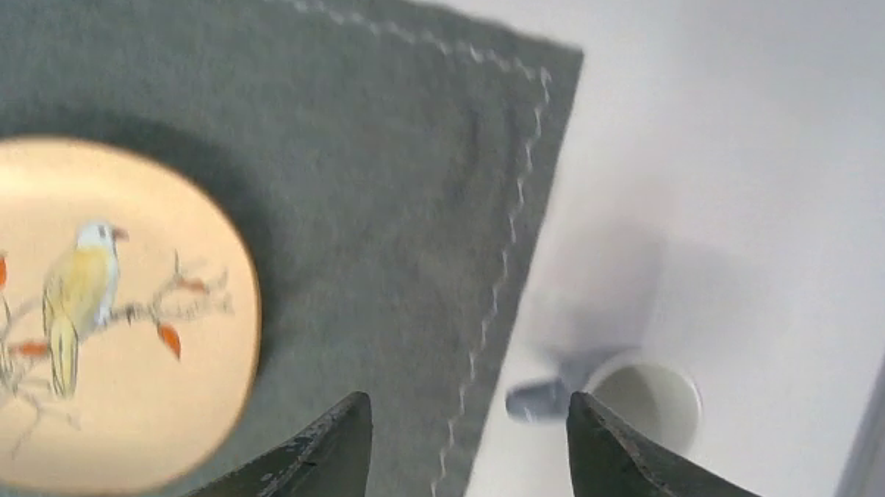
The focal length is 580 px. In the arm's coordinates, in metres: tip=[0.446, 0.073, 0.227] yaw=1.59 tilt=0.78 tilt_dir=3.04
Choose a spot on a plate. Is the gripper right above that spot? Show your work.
Plate: at (133, 303)
Spot straight below the gripper: (430, 319)
Offset right in the image ≈ -0.175 m
Offset up in the image ≈ 0.012 m
Image right, in the arm's axes = (cos(yaw), sin(yaw)) = (cos(1.59), sin(1.59)) = (-0.019, 1.000)
Image up, in the arm's axes = (-sin(yaw), cos(yaw)) = (-1.000, -0.019)
Move = offset right * image right + offset up * image up = -0.175 * (-0.019, 1.000) + 0.012 * (-1.000, -0.019) = (-0.009, -0.175) m
New position = tip + move = (0.446, 0.073) + (-0.009, -0.175) = (0.437, -0.102) m
Length of the move = sqrt((-0.009)^2 + (-0.175)^2) = 0.175 m
Lined up (within 0.02 m)? 0.175 >= 0.02, so no
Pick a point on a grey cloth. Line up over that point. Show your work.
Grey cloth: at (374, 134)
Spot straight below the gripper: (430, 319)
Offset right in the image ≈ -0.034 m
Offset up in the image ≈ 0.114 m
Image right, in the arm's axes = (cos(yaw), sin(yaw)) = (cos(1.59), sin(1.59)) = (-0.019, 1.000)
Image up, in the arm's axes = (-sin(yaw), cos(yaw)) = (-1.000, -0.019)
Move = offset right * image right + offset up * image up = -0.034 * (-0.019, 1.000) + 0.114 * (-1.000, -0.019) = (-0.113, -0.036) m
New position = tip + move = (0.446, 0.073) + (-0.113, -0.036) = (0.333, 0.037) m
Length of the move = sqrt((-0.113)^2 + (-0.036)^2) = 0.119 m
Lined up already (within 0.02 m)? 0.119 >= 0.02, so no
